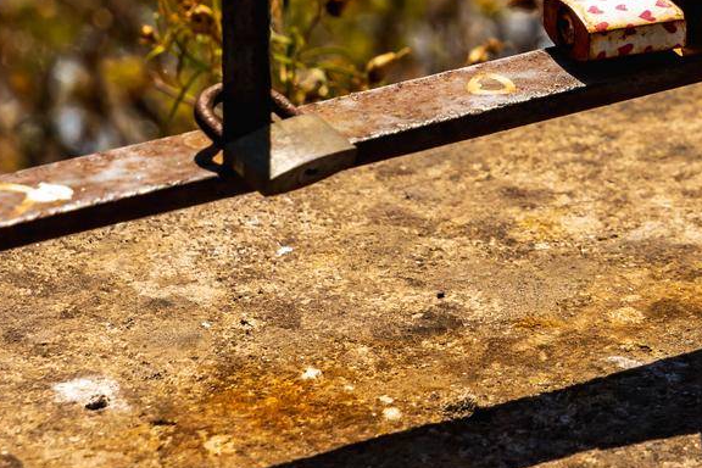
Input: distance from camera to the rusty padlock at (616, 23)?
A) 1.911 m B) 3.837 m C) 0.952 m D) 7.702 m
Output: C)
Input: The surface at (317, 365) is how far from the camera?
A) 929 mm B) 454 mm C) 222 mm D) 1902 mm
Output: A)
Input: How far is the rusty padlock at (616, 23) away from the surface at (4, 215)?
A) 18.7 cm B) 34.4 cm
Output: A)
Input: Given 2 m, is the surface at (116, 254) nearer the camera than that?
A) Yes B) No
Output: A)
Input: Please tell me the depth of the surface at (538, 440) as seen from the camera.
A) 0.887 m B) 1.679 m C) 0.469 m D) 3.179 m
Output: A)
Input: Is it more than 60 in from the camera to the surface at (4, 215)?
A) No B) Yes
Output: A)
